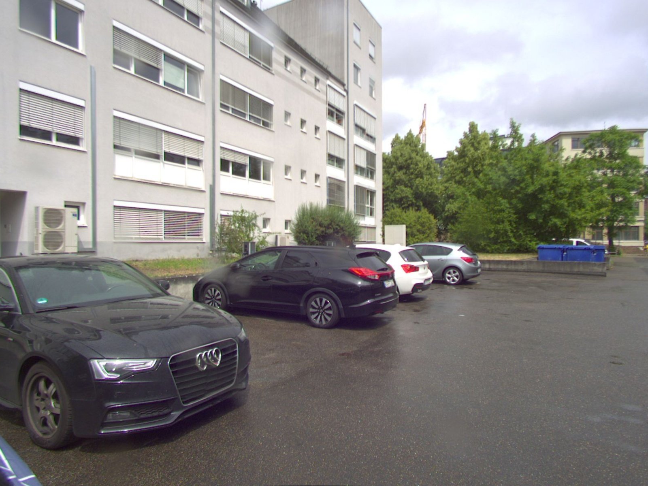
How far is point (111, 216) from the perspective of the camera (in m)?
13.7

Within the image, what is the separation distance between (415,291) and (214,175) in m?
11.4

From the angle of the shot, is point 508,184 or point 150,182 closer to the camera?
point 150,182

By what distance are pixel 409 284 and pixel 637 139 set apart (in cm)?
5251

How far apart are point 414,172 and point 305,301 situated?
126ft

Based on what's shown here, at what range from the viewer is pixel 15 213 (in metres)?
11.9

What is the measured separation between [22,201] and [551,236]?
91.7ft

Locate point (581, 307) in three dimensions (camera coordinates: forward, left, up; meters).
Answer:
(9.67, -6.06, -1.48)

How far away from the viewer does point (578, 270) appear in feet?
55.6

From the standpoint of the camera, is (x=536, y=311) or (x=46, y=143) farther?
(x=46, y=143)

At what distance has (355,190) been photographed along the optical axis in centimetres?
3122

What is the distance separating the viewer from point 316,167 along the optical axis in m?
26.1

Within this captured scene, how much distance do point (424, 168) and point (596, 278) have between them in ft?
94.0

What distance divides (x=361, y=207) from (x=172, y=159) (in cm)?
1662

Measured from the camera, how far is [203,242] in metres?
17.6

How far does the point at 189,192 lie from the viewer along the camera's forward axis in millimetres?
16772

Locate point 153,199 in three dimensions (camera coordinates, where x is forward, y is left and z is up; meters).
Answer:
(15.25, 6.50, 1.61)

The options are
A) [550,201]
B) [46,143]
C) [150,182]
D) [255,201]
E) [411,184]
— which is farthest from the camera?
[411,184]

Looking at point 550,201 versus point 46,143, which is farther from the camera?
point 550,201

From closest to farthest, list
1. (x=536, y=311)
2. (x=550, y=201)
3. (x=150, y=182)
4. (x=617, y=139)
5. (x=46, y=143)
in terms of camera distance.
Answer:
(x=536, y=311), (x=46, y=143), (x=150, y=182), (x=550, y=201), (x=617, y=139)

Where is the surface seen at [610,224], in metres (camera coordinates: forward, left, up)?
(46.34, -32.23, 2.08)

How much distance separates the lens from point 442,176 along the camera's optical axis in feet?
169

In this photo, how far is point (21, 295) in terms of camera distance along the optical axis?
3396mm
